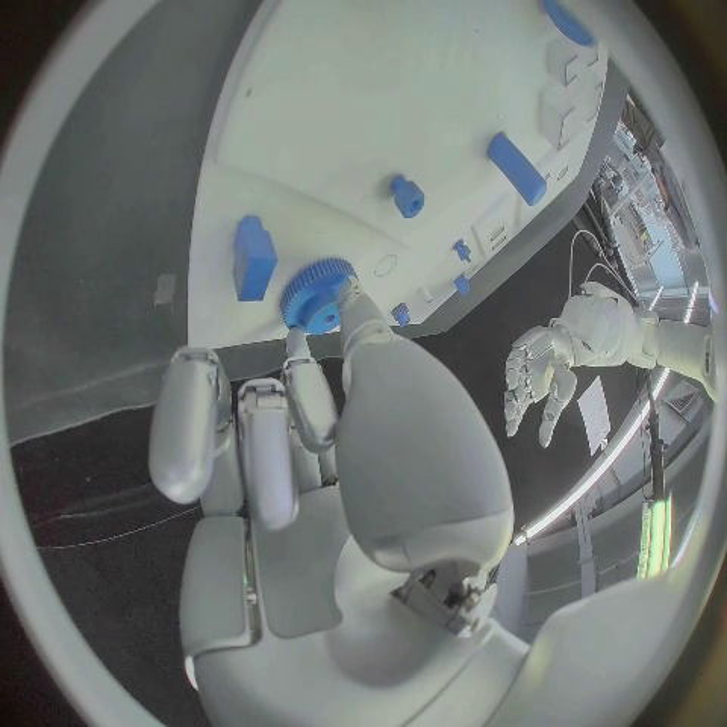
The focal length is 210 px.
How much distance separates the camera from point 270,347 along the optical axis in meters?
0.183

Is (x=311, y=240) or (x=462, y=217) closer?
(x=311, y=240)

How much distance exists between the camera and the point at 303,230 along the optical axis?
9.7 cm

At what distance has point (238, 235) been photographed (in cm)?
7.4

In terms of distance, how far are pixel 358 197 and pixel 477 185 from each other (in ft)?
0.323

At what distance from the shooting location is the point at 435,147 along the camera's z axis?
0.246ft

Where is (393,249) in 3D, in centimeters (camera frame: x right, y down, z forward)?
(2.8, -7.3, 15.2)

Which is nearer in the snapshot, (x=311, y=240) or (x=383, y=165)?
(x=383, y=165)

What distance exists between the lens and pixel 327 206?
3.55 inches

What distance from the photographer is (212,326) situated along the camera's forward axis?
4.50 inches

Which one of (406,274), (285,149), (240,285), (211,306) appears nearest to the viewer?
(285,149)

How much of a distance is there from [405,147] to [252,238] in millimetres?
74

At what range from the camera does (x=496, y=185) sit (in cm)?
13.1

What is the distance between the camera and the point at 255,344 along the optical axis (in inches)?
6.41

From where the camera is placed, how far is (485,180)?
109mm

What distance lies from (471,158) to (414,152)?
0.047 meters

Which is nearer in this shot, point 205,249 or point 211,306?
point 205,249

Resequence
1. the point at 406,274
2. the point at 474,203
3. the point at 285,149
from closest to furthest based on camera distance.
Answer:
the point at 285,149 → the point at 474,203 → the point at 406,274

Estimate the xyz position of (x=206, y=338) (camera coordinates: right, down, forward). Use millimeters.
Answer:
(-105, -14, 119)

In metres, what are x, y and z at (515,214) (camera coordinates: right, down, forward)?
(0.200, -0.151, 0.186)

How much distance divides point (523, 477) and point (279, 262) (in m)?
1.263

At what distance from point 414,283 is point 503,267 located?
34.9 cm

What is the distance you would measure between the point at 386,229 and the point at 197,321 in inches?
4.99
